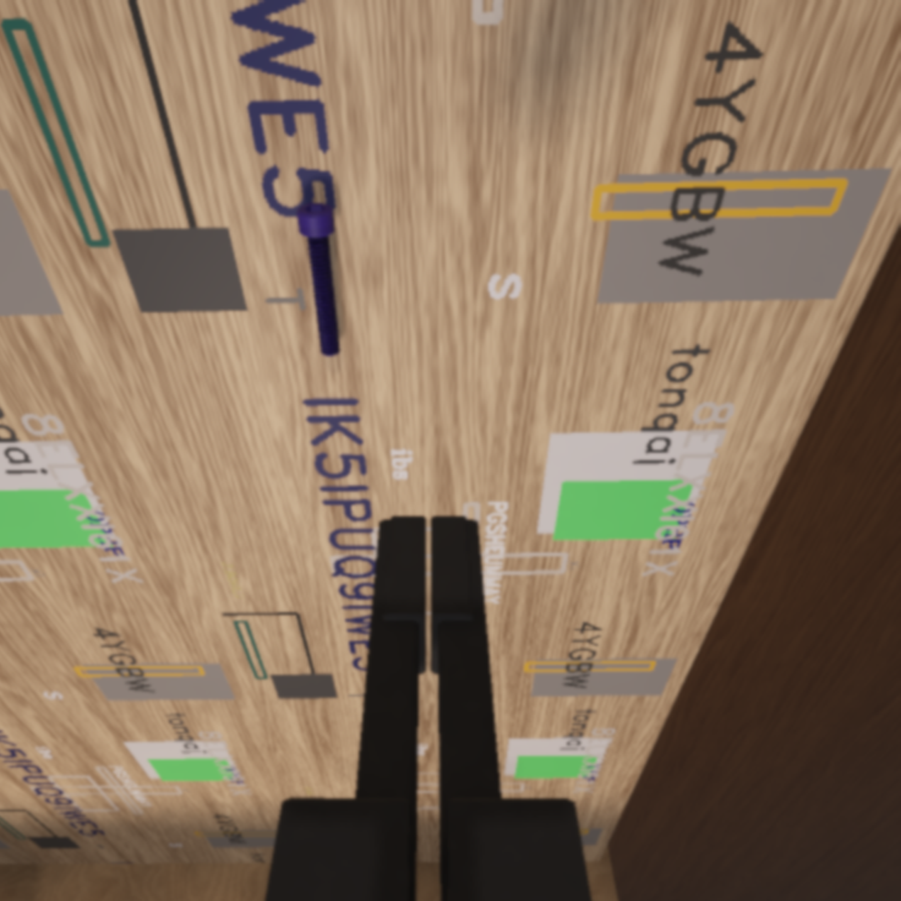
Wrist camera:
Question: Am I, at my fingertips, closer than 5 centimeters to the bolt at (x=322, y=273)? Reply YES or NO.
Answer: NO

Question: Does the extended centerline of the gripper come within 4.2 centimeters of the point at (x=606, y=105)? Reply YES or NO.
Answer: NO

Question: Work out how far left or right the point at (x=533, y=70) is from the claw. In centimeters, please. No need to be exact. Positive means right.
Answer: 3

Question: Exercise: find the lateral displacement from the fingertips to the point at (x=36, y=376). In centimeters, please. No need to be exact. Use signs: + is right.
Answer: -16

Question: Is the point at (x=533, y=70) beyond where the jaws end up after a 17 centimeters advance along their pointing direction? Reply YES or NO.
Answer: NO

